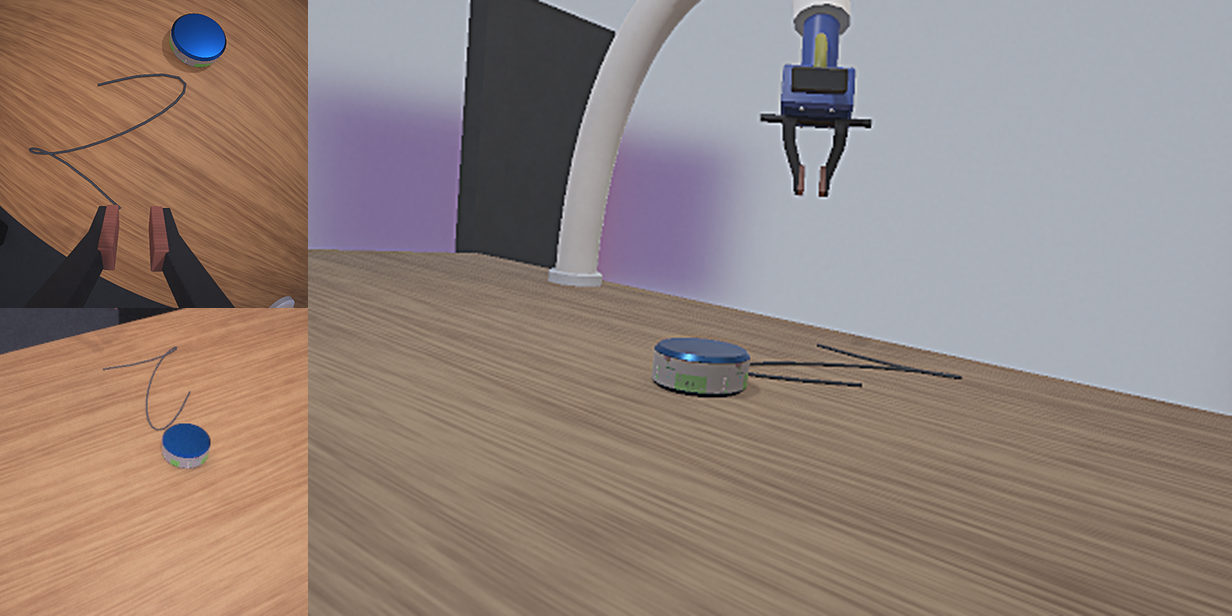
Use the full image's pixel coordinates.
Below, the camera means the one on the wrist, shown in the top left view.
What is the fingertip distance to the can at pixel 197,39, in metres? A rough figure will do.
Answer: 0.25 m
